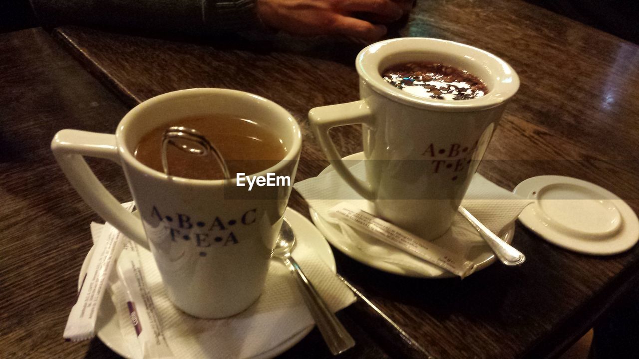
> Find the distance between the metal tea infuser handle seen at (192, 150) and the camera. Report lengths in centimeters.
27.7 cm.
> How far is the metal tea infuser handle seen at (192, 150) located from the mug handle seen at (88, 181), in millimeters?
66 mm.
